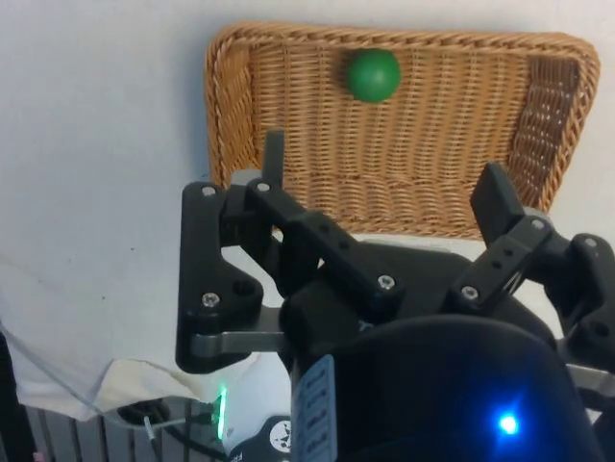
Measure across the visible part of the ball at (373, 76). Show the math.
Actual size ≈ 4.1 cm
Edge pixels: (347, 76), (400, 76)
Apparent size = 400 - 347 = 53 px
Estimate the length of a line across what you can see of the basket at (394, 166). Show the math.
Actual size ≈ 29.4 cm
Edge pixels: (208, 124), (577, 137)
Apparent size = √((577 - 208)² + (137 - 124)²) = 369 px
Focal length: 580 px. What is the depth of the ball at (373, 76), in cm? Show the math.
Depth = focal length × actual size / apparent size = 580 × 4.1 / 53 = 44.9 cm
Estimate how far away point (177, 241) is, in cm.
61.9
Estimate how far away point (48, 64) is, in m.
0.492
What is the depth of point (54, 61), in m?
0.490
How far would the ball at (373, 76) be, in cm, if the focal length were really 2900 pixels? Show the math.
Depth = focal length × actual size / apparent size = 2900 × 4.1 / 53 = 224.3 cm
